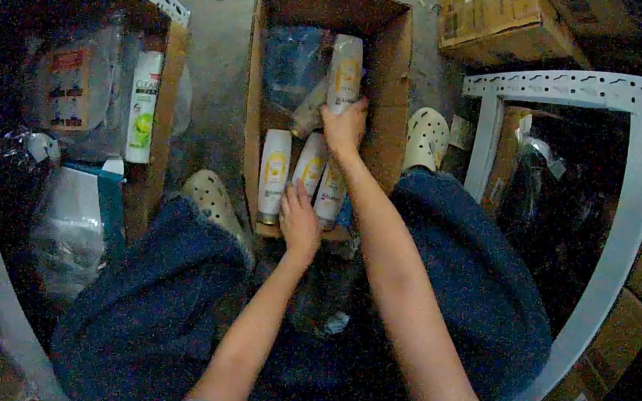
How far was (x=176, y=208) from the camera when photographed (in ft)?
1.355

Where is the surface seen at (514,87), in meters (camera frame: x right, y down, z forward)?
(0.361, -0.203, 0.370)

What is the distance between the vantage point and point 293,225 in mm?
450

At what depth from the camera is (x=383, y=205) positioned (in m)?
0.313

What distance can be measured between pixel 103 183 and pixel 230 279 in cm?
27.9

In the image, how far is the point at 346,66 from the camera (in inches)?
16.23

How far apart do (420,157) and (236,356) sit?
457 millimetres

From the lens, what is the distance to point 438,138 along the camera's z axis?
51.2cm

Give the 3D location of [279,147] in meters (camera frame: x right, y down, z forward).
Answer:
(-0.076, -0.099, 0.495)

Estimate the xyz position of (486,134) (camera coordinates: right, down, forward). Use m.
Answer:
(0.339, -0.132, 0.461)

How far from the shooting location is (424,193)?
1.484 ft

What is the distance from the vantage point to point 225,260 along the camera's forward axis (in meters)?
0.460

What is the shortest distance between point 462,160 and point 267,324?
0.492m

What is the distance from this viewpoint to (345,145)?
1.270 ft

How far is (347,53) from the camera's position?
408mm
